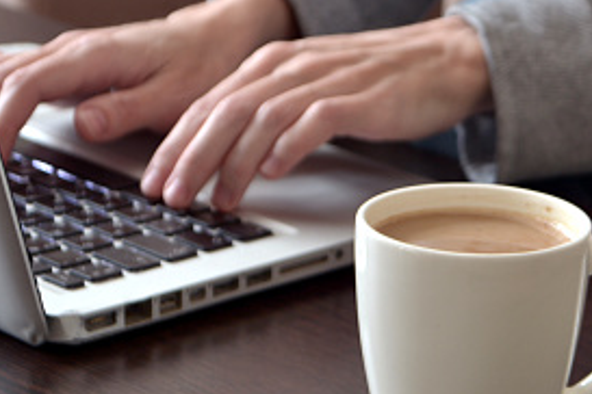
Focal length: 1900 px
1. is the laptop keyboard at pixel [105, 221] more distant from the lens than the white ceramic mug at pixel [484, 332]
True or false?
true
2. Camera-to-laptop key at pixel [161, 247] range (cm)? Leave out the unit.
80.8
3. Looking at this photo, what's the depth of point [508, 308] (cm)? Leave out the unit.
65.8
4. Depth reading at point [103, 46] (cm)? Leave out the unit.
95.4
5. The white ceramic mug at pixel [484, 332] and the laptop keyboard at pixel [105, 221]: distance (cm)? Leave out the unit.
24.1
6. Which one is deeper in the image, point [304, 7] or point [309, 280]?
point [304, 7]
